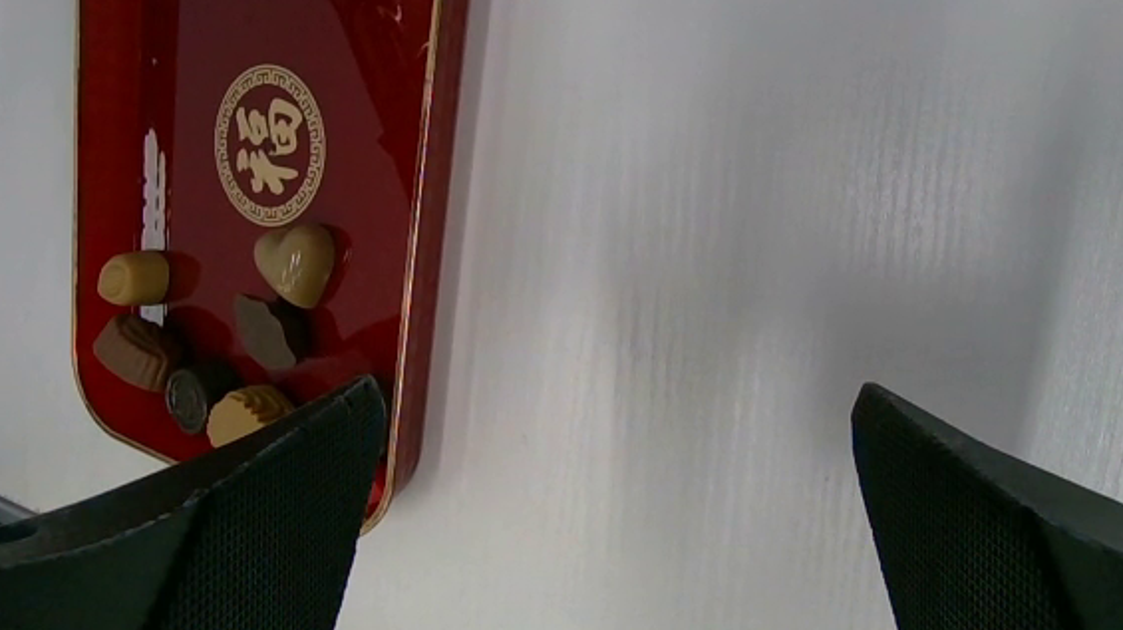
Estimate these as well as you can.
The true width of the brown chocolate at 138,350 is 3.1 cm.
distance from the brown chocolate at 138,350 to the red tray at 209,22 is roughly 12.3 cm
The distance between the lens and the red tray is 27.8 cm.
